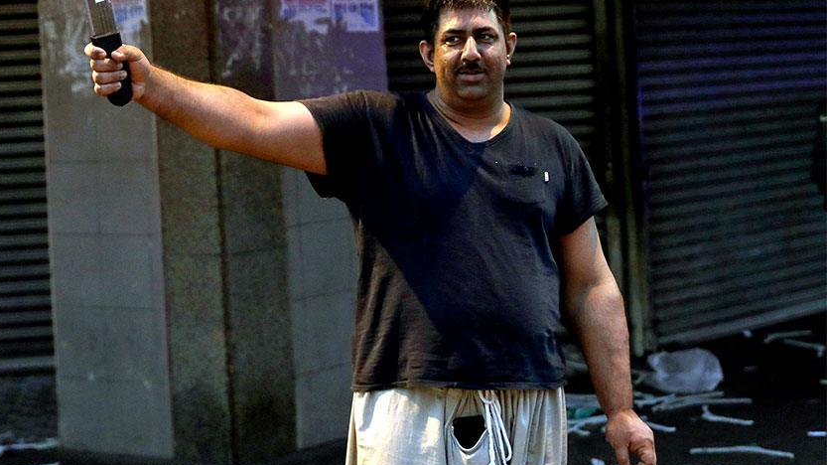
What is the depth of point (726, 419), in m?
6.480
